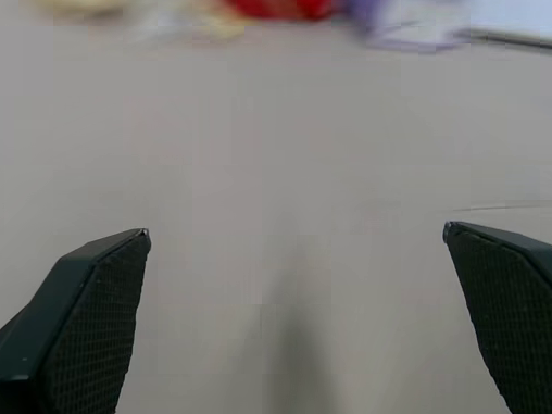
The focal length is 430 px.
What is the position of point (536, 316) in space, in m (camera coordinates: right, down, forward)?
(0.043, 0.018, 0.071)

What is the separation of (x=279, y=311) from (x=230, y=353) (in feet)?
0.09

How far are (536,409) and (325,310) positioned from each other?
0.300 feet

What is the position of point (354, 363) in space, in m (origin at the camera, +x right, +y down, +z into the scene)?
(0.026, 0.052, 0.141)

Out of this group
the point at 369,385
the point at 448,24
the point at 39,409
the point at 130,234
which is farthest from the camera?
the point at 448,24

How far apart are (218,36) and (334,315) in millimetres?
330

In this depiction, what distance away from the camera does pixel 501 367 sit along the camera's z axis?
3.13 inches

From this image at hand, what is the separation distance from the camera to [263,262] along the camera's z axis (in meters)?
0.17

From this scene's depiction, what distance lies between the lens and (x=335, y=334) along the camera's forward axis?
0.15 metres

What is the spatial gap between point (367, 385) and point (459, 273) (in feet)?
0.19

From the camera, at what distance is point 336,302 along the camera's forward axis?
0.529 ft

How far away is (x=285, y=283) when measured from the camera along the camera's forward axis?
165mm

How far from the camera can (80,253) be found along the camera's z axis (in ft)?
0.25

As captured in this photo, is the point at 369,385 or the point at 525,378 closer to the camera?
the point at 525,378

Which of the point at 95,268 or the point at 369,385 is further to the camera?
the point at 369,385

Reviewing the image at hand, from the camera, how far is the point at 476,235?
8.9cm

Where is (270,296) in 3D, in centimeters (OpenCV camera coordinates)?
(-0.2, 3.3, 15.8)

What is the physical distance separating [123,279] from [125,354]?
0.01 metres

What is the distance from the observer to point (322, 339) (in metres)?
0.15

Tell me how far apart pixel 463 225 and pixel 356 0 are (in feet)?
1.40

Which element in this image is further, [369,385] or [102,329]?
[369,385]

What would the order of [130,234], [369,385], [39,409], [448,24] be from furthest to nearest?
[448,24], [369,385], [130,234], [39,409]

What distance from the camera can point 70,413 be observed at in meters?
0.06
